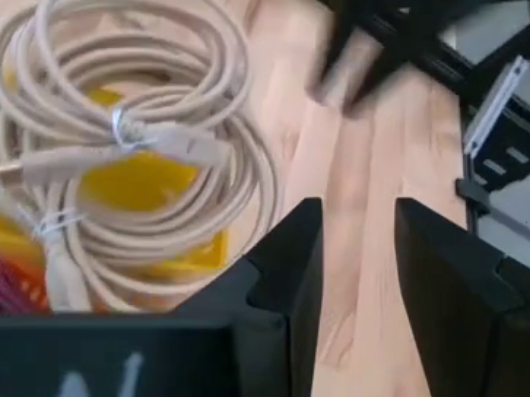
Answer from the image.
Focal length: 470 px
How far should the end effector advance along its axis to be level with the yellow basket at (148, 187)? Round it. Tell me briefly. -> 0.22 m along the approach axis.
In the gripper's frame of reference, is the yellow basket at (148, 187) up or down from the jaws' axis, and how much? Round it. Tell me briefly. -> You'd move 0.10 m down.
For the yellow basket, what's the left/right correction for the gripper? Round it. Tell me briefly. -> Best guess: 0.14 m left.
